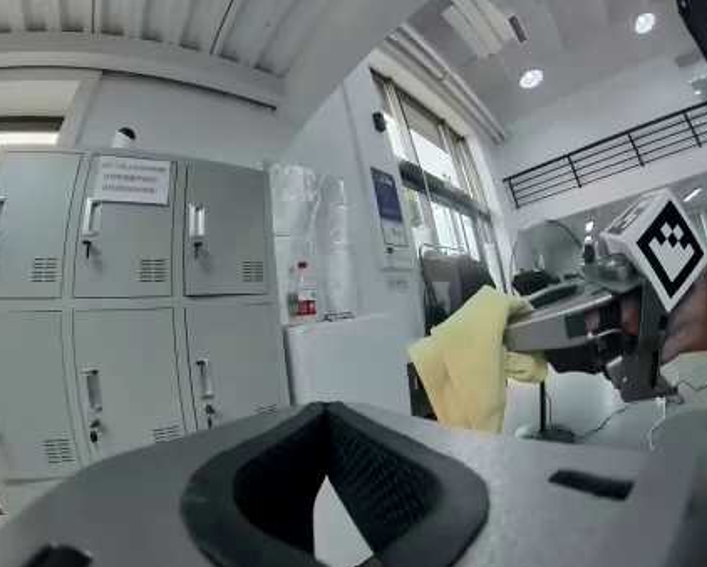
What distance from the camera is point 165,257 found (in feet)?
1.904

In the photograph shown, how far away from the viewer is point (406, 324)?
77.72 inches

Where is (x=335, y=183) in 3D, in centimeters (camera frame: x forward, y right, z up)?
(118.8, -7.9, 48.9)

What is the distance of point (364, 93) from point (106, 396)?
307.6cm

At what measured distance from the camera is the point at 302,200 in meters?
1.033

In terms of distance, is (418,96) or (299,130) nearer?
(299,130)

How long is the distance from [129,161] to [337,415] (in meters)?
0.878

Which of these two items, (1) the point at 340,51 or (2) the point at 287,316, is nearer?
(2) the point at 287,316

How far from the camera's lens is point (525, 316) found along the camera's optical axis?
20.2cm

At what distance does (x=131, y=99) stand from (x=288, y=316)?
1451 millimetres

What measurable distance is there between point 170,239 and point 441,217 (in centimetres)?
344.7

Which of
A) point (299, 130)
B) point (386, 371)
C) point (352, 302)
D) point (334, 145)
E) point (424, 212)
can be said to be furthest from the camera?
point (424, 212)

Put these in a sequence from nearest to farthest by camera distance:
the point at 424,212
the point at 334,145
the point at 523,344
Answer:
the point at 523,344, the point at 334,145, the point at 424,212

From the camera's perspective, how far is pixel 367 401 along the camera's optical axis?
0.896m

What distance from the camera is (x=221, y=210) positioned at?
71.3cm

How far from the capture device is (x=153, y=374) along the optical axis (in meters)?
0.510

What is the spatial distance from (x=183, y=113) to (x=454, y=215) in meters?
3.731

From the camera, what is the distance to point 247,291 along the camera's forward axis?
72.9 cm

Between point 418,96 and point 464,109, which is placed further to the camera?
point 464,109

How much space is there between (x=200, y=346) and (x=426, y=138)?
14.946 ft

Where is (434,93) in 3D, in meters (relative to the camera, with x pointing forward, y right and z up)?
(3.995, 1.593, 3.486)

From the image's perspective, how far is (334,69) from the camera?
4.197 feet

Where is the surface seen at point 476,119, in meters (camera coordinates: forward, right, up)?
(5.076, 2.943, 3.736)
